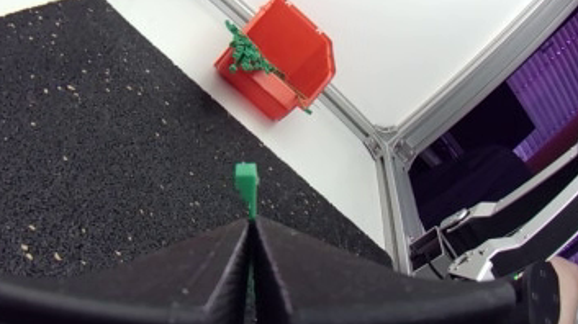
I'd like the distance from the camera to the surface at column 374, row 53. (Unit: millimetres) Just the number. 789
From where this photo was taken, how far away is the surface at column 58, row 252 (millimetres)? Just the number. 203
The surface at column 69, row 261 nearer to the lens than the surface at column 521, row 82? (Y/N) Y
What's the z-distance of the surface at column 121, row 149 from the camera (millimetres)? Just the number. 299
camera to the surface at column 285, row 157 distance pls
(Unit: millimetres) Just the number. 532
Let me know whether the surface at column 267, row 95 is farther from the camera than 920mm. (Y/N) N
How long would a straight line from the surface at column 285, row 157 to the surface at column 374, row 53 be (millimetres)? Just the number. 399
